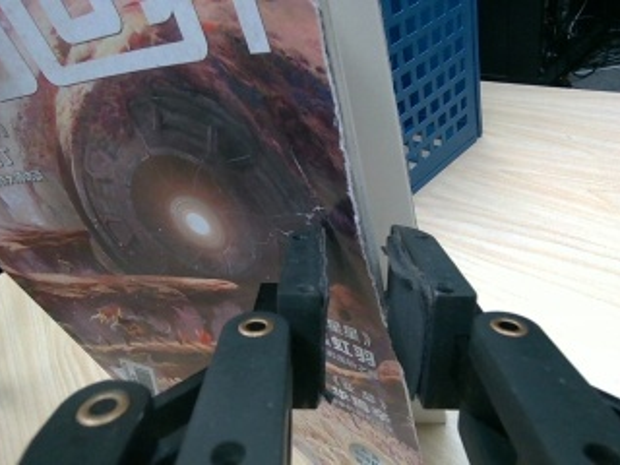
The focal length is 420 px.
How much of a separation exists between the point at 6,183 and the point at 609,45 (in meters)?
2.410

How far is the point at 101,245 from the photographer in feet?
0.504

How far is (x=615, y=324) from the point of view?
0.234 m

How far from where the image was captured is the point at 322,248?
0.089 metres

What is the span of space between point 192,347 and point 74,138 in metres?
0.106

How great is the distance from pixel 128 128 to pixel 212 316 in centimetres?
8.7

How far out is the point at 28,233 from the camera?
16.1cm

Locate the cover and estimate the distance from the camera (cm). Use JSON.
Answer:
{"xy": [179, 194], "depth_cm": 11.3}

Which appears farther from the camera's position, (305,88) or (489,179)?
(489,179)

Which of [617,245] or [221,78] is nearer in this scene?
[221,78]

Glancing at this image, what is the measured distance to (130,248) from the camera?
0.149 m

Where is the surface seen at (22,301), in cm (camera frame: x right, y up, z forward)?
(-28.8, -6.9, 42.6)

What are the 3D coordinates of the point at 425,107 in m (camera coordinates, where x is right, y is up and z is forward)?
(0.098, 0.106, 0.354)

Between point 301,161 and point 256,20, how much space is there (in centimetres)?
2.8

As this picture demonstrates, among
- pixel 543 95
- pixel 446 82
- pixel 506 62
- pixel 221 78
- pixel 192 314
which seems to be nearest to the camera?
pixel 221 78

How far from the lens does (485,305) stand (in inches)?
10.61

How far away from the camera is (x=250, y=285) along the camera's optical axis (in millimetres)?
136

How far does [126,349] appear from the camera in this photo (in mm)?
203
